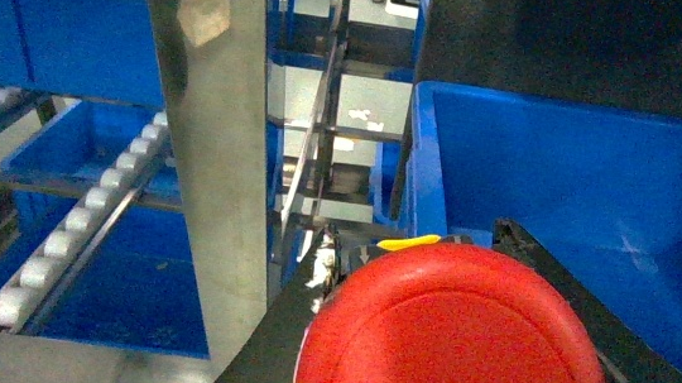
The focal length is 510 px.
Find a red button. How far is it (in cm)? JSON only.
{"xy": [450, 335], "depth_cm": 6.3}
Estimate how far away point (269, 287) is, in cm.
24.2
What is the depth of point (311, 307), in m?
0.067
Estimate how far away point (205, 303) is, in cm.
24.9
